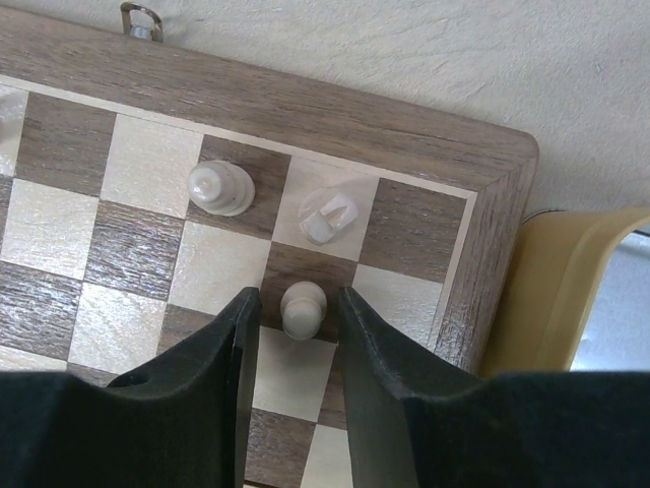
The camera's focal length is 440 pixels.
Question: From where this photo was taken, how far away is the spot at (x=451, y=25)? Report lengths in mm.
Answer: 173

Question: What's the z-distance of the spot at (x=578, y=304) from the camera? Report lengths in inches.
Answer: 5.0

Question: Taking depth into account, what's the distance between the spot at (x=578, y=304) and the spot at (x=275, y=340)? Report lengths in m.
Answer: 0.094

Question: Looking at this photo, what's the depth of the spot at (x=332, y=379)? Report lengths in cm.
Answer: 15.6

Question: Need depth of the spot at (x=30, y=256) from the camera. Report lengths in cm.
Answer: 14.8

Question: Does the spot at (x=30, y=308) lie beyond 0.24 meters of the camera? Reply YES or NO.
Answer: NO

